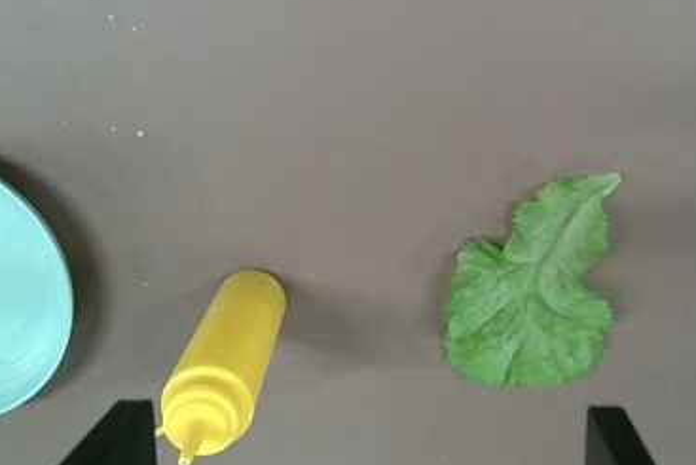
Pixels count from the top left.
Prompt: Would moving the lettuce leaf a bit to the left, as the camera sees it, bring it sideways closer to the smooth yellow squeeze bottle located at (207, 403)?
Response: yes

Prompt: In a 180-degree rotated copy of this photo, is the gripper to the right of the lettuce leaf?
Response: yes

Prompt: Suppose a fan blew on the smooth yellow squeeze bottle located at (207, 403) from the side that faces away from the centre of the picture. Which way would it get pushed, left or right?
Response: right

